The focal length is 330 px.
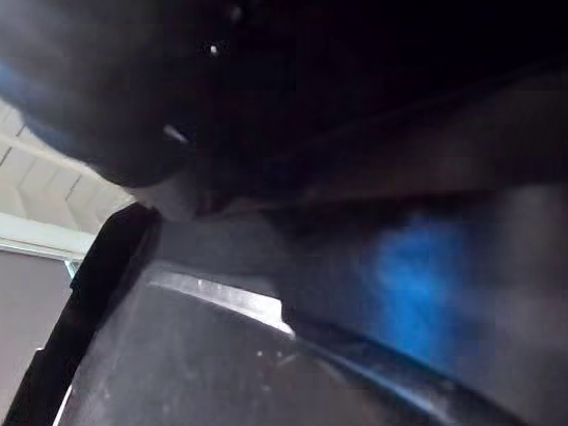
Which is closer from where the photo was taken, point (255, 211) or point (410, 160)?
point (410, 160)

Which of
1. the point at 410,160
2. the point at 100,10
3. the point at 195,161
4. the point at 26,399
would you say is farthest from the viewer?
the point at 26,399

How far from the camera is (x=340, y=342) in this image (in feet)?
0.236

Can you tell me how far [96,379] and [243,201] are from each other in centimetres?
12.3

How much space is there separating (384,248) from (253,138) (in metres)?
0.046

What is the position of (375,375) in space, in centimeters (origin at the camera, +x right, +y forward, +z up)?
(1.8, 6.4, -3.2)

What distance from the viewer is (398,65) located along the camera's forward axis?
7.3 cm

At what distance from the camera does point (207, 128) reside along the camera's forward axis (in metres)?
0.089

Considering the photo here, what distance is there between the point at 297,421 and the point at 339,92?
0.252 feet

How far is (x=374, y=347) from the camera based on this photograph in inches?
2.70

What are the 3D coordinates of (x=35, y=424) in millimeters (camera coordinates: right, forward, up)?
(-135, 171, -115)

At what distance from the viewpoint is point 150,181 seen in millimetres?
93

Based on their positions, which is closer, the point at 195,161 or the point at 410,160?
the point at 410,160

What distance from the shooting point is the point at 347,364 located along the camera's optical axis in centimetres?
6.8

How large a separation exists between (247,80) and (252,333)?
0.066m

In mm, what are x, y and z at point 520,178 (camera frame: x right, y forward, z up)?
(44, 62, 6)

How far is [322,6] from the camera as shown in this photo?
7.0 centimetres

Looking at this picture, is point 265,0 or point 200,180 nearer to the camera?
point 265,0

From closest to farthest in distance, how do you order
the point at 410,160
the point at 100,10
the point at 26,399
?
1. the point at 100,10
2. the point at 410,160
3. the point at 26,399

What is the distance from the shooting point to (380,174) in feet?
0.256

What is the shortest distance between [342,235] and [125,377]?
0.351ft

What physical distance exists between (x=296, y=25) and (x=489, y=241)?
0.198ft

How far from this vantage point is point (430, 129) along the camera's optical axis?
7.2 centimetres
